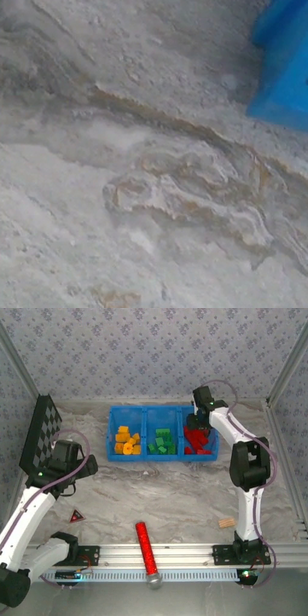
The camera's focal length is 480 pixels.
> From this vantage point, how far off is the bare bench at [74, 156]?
28.1 centimeters.
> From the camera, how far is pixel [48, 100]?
Its depth is about 28.5 centimeters.
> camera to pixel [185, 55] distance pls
That's 30.8 centimeters.
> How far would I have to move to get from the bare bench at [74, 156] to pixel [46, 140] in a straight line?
1.9 centimeters or so.
